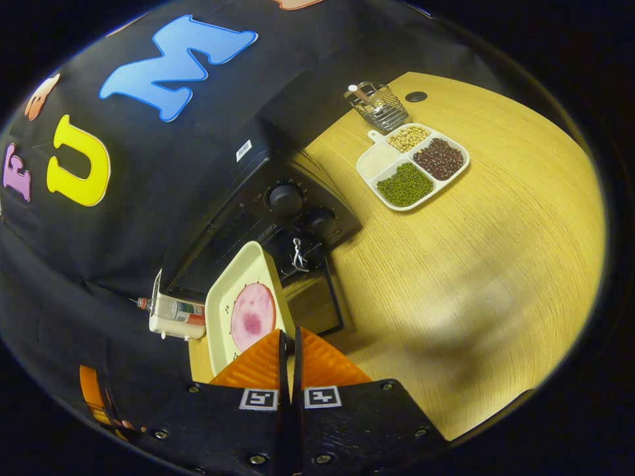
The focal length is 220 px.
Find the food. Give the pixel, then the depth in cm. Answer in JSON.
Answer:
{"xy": [253, 317], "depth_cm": 16.5}

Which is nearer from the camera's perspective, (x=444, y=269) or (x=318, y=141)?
(x=444, y=269)

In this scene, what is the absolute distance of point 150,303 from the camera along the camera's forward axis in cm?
36.9

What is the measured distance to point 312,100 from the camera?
0.397m

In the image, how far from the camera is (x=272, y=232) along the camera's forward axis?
0.264m

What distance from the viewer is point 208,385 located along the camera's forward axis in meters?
0.056

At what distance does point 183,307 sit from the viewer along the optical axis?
0.388m

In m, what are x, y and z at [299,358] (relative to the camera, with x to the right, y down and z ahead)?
(-0.007, 0.072, 0.095)

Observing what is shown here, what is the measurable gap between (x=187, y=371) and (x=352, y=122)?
141.2cm

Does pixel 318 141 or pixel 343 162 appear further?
pixel 318 141

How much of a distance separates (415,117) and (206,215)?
40.2 centimetres

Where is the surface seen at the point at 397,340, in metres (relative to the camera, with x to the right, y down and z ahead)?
(0.101, 0.135, 0.213)

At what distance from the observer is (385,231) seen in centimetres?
28.6

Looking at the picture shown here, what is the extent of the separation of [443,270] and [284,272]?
212 mm

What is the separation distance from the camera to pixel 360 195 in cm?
33.9

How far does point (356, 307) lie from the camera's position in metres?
0.269

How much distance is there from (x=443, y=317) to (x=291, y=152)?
290mm

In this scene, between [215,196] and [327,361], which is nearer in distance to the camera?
[327,361]
